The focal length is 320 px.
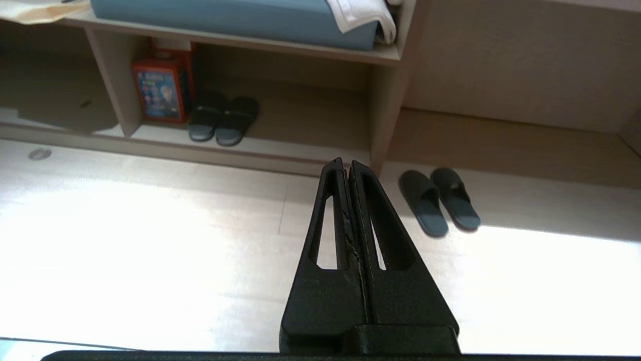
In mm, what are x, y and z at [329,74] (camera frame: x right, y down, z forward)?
(30, -445, 1347)

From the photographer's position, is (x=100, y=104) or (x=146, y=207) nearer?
(x=146, y=207)

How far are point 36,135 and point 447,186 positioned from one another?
1.35 meters

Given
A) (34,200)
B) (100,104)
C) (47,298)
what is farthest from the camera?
(100,104)

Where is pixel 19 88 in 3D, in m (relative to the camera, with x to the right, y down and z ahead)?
(-1.077, -0.328, 1.140)

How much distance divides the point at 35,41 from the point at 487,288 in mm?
1903

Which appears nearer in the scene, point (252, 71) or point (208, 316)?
point (208, 316)

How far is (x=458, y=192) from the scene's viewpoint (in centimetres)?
105.3

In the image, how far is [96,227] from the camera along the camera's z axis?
2.811 ft

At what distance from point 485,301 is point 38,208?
1219 mm

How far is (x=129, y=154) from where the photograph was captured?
1.06 metres

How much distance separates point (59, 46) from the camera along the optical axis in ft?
4.38

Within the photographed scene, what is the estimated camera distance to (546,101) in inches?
54.70

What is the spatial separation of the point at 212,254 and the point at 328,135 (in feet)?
1.82

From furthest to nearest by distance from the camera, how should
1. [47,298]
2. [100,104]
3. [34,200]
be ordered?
[100,104]
[34,200]
[47,298]

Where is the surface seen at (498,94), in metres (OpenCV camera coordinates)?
(0.759, -0.376, 1.384)

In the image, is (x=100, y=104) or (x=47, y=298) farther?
(x=100, y=104)

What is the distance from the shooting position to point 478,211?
1043 millimetres

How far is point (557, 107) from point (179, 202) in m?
1.57

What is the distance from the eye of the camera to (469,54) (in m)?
1.28

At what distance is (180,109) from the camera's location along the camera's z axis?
106.7 centimetres

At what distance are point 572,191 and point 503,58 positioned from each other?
1.875ft

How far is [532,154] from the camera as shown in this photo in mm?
1294
